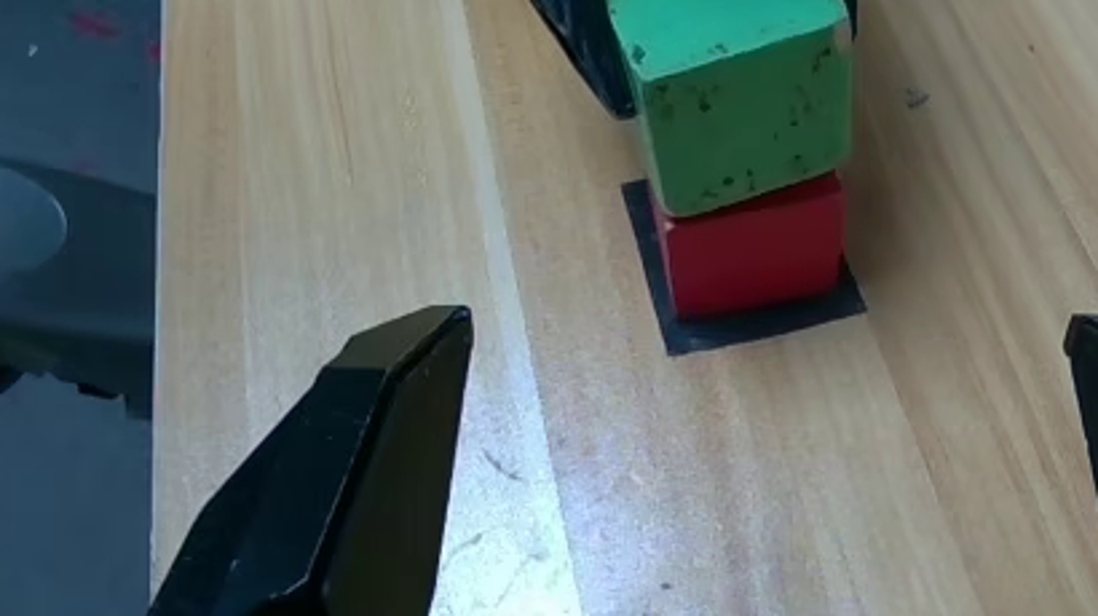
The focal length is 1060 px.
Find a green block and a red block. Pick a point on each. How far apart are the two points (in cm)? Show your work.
Green block: at (724, 4), depth ≈ 20.1 cm
Red block: at (764, 250), depth ≈ 24.1 cm
Gap in the image plane ≈ 4.6 cm
Depth gap = 24.1 - 20.1 = 4.0 cm
Straight-line distance = √(gap in the image plane² + depth gap²) = √(4.6² + 4.0²) = 6.1 cm
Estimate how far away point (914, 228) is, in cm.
26.9
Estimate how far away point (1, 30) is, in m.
1.42
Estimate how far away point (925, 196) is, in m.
0.27
